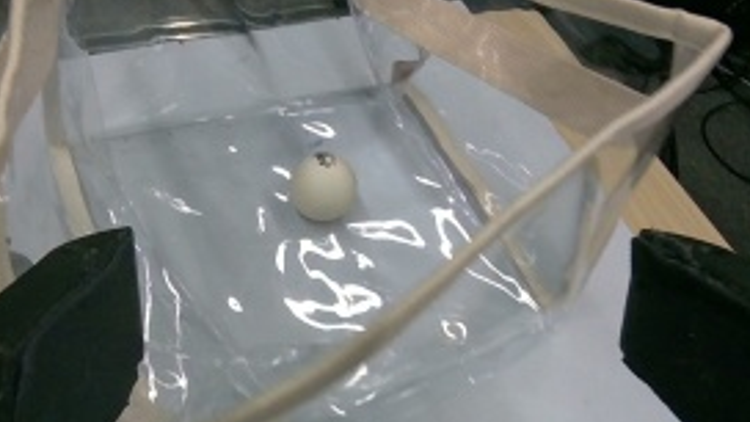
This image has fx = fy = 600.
**Question:** Point to a small white ball, then give the depth in cm.
**Answer:** <321, 186>, 35.8 cm

